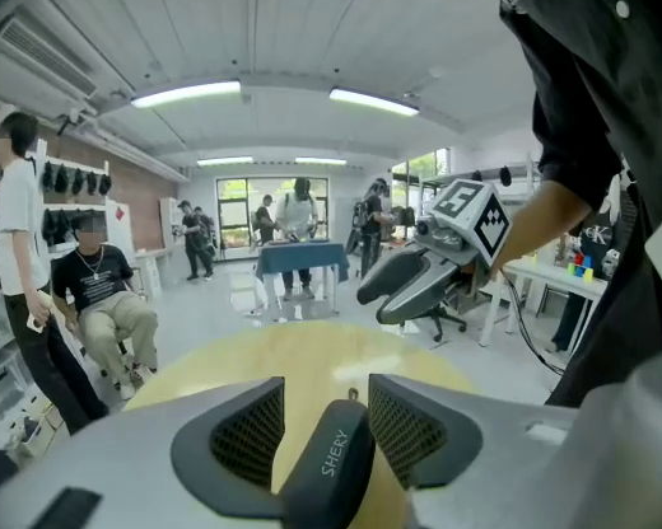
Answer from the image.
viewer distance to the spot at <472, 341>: 148 centimetres
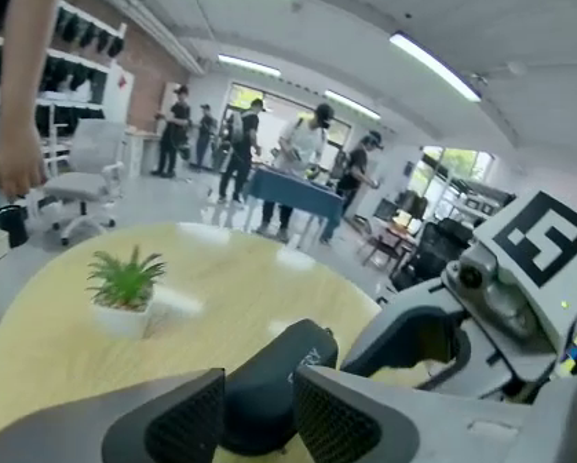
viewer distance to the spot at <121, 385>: 12 centimetres
